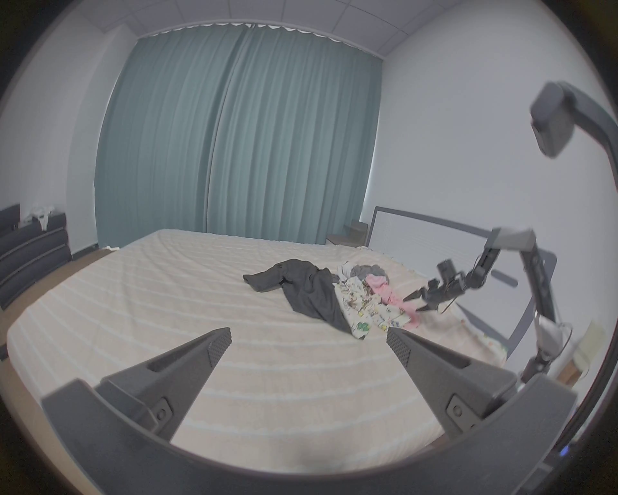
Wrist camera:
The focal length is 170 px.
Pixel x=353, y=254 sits 45.5 in from the camera.
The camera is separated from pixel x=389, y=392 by 11.8 in.
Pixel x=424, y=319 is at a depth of 22.9 in.
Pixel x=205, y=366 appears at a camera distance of 2.5 in.
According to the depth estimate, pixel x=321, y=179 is 65.8 in from the camera.
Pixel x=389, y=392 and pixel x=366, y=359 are 4.5 in apart.
